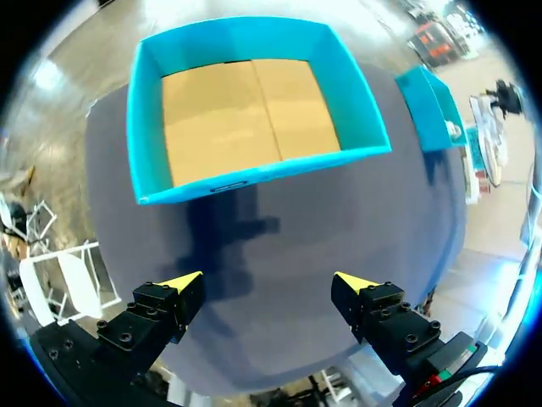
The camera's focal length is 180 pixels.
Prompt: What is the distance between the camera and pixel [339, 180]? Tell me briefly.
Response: Roughly 0.371m from the viewpoint.

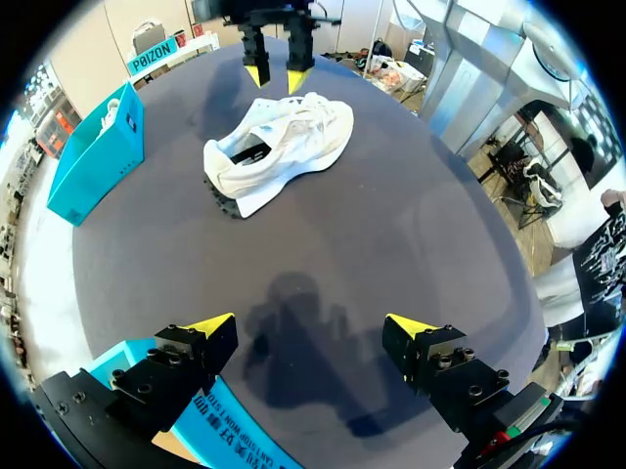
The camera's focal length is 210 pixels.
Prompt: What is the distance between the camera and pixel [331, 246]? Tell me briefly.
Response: Roughly 0.297m from the viewpoint.

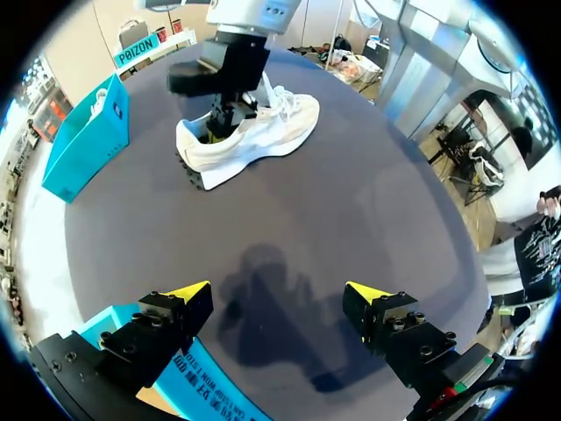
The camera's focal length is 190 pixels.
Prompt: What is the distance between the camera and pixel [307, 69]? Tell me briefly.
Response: Roughly 0.465m from the viewpoint.

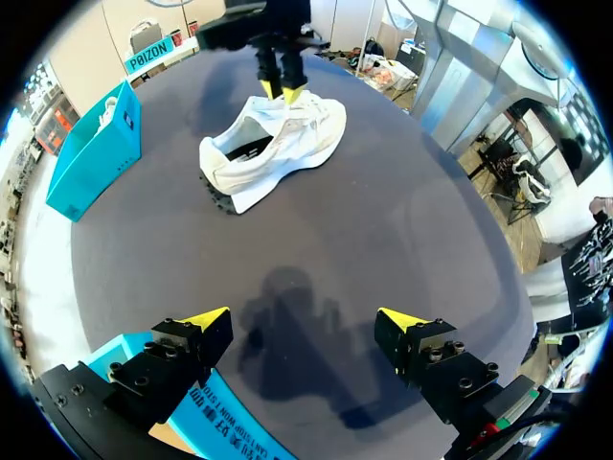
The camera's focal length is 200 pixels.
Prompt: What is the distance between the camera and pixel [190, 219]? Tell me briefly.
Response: Roughly 0.299m from the viewpoint.

